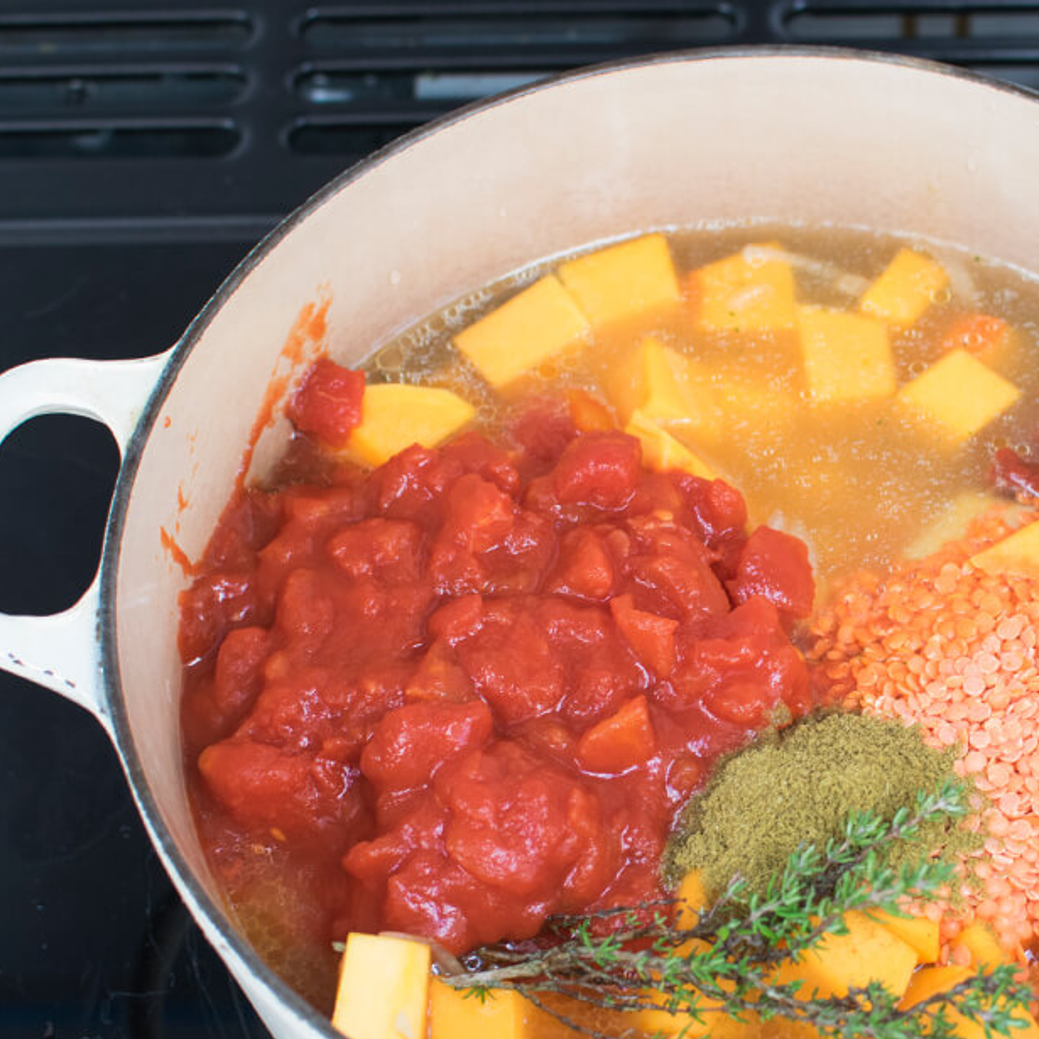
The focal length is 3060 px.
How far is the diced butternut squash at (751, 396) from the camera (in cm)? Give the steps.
Endpoints: (710, 401), (800, 401)
True size ≈ 2.3 cm
Apparent size = 800 - 710 = 90 px
Distance = focal length · true size / apparent size = 3060 · 2.3 / 90 = 78.2 cm
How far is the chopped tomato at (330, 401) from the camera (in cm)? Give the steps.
Endpoints: (349, 369), (314, 440)
True size ≈ 2.0 cm
Apparent size = √((349 - 314)² + (440 - 369)²) = 79 px
Distance = focal length · true size / apparent size = 3060 · 2.0 / 79 = 77.5 cm
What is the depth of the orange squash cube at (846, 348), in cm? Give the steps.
Endpoints: (800, 354), (892, 354)
True size ≈ 2.4 cm
Apparent size = 892 - 800 = 92 px
Distance = focal length · true size / apparent size = 3060 · 2.4 / 92 = 79.8 cm
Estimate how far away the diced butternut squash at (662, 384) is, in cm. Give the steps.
Endpoints: (605, 383), (706, 384)
True size ≈ 2.6 cm
Apparent size = √((706 - 605)² + (384 - 383)²) = 101 px
Distance = focal length · true size / apparent size = 3060 · 2.6 / 101 = 78.8 cm
